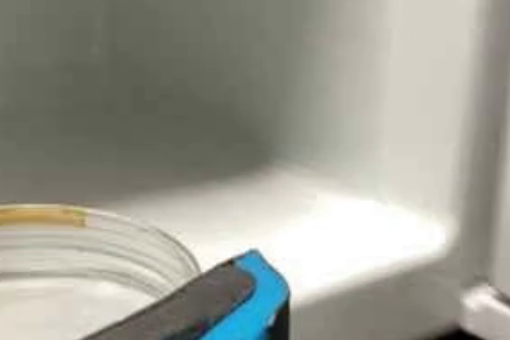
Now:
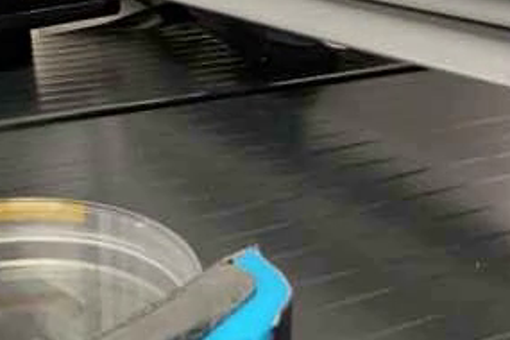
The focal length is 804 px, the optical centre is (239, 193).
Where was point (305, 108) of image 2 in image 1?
out of view
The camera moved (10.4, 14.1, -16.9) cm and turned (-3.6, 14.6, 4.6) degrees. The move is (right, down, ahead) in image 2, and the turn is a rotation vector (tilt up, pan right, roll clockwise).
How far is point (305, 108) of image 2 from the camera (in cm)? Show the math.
Same point in image 1: out of view, so can't triangulate
Depth by eye ≈ 35.3 cm
